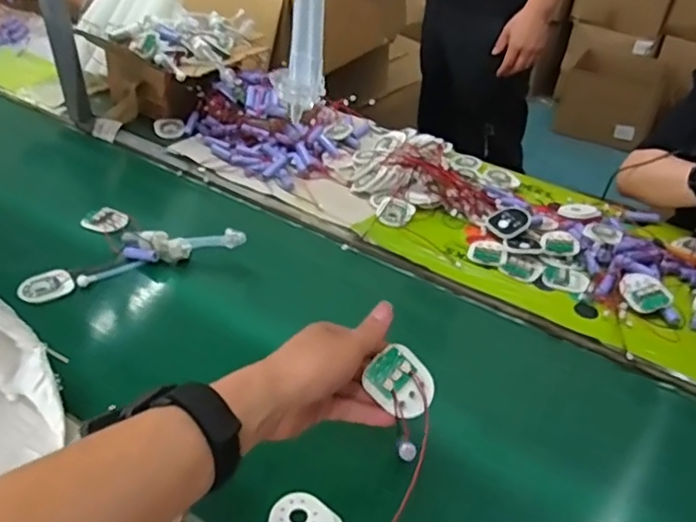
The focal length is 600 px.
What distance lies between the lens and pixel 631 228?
874 mm

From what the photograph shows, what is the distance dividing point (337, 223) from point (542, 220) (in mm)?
302

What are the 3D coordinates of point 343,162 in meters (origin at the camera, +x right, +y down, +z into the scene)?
(-0.008, -0.165, 1.005)

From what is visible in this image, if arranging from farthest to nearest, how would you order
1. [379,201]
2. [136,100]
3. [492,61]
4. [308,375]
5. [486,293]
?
1. [492,61]
2. [136,100]
3. [379,201]
4. [486,293]
5. [308,375]

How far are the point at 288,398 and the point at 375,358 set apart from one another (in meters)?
0.121

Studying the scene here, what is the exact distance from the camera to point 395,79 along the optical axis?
2.540 m

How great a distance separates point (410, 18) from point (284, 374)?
231.5cm

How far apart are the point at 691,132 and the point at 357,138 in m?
0.543

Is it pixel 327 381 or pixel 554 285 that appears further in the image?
pixel 554 285

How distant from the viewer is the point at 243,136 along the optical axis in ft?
3.375

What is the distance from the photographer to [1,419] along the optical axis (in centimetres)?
56.9

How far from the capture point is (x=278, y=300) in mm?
846

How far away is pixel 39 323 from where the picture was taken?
2.353 ft

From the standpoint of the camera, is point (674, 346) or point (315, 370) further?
point (674, 346)

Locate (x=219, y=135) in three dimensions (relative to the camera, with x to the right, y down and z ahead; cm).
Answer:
(-22.4, -21.9, 104.7)

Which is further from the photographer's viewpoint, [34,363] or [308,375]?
[34,363]

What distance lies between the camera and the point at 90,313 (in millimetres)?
742

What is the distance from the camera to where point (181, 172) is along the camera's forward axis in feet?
3.225

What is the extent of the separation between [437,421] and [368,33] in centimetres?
152.8

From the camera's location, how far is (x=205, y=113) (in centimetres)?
107.2

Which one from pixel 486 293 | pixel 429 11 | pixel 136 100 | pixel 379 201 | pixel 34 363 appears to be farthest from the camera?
pixel 429 11

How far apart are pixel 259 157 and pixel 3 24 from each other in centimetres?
101.7

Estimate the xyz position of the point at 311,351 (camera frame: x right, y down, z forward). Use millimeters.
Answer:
(-26, 64, 425)
